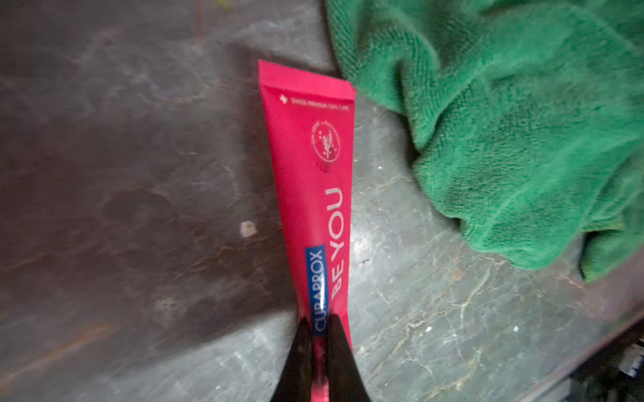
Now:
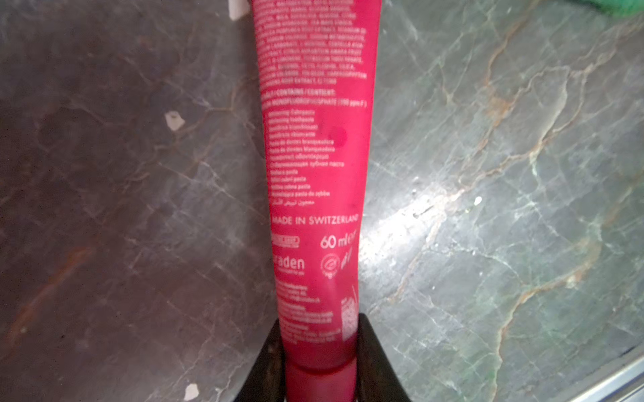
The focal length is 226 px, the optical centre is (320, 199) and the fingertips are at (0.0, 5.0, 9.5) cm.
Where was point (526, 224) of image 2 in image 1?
[447, 347]
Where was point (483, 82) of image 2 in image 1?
[454, 257]
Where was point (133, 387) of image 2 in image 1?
out of view
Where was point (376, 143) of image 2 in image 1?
[385, 280]
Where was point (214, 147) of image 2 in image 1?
[273, 258]
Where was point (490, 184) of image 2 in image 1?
[438, 319]
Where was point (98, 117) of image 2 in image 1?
[177, 209]
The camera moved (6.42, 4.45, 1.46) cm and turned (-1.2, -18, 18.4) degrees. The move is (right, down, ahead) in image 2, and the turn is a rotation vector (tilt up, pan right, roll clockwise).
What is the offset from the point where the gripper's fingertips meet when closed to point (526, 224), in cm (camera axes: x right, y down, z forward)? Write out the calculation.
In image 1: (447, 347)
Lens distortion: small
Without the rotation = (447, 347) rotated by (1.2, 18, -18.4) degrees = (621, 312)
Parallax in x = 621 − 526 = 95 px
Pixels from centre = 621 − 320 = 301 px
Depth = (focal length × move right − pixels from centre × move ahead) ÷ parallax = (226 × 6.42 − 301 × 1.46) ÷ 95 = (1450.92 − 439.46) ÷ 95 = 1011.46 ÷ 95 = 10.6 cm
Right of the camera = (x − centre x) × depth ÷ focal length = (526 − 320) × 10.6 ÷ 226 = 9.7 cm
Down from the camera = (y − centre y) × depth ÷ focal length = (224 − 199) × 10.6 ÷ 226 = 1.2 cm
From the fingertips = (right, down, depth) − fingertips = (9.7, 1.2, 10.6) − (0.0, 5.0, 9.5) = (9.7, -3.8, 1.1) cm
Would the fingertips close on that exact spot? no
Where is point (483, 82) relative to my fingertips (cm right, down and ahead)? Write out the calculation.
In image 1: (454, 257)
Lens distortion: small, but non-square pixels can throw off triangulation
Estimated depth ≈ 9.9 cm
Right of the camera ≈ 7.2 cm
Down from the camera ≈ -4.8 cm
From the fingertips = (right, down, depth) − fingertips = (7.2, -4.8, 9.9) − (0.0, 5.0, 9.5) = (7.2, -9.8, 0.4) cm
Would the fingertips close on that exact spot? no
